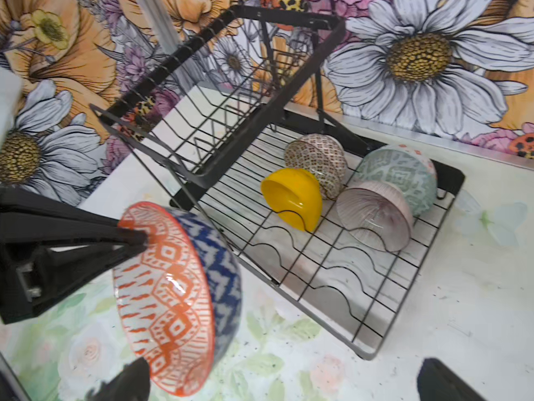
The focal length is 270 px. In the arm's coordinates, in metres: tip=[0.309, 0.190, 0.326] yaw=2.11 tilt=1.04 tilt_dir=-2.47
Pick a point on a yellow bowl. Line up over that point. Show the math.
Yellow bowl: at (290, 187)
Where the gripper would land: (334, 395)
Error right in the picture: about -0.031 m
Error up in the picture: about 0.238 m
Picture right, in the arm's axes = (cos(yaw), sin(yaw)) = (cos(2.11), sin(2.11)) = (-0.513, 0.858)
Picture up, in the arm's axes = (-sin(yaw), cos(yaw)) = (-0.858, -0.513)
Move = error right * picture right + error up * picture up = -0.031 * (-0.513, 0.858) + 0.238 * (-0.858, -0.513) = (-0.188, -0.149) m
New position = tip + move = (0.309, 0.190) + (-0.188, -0.149) = (0.121, 0.041) m
Distance to move = sqrt((-0.188)^2 + (-0.149)^2) = 0.240 m
Lined up before moving (within 0.02 m)? 0.240 >= 0.02, so no
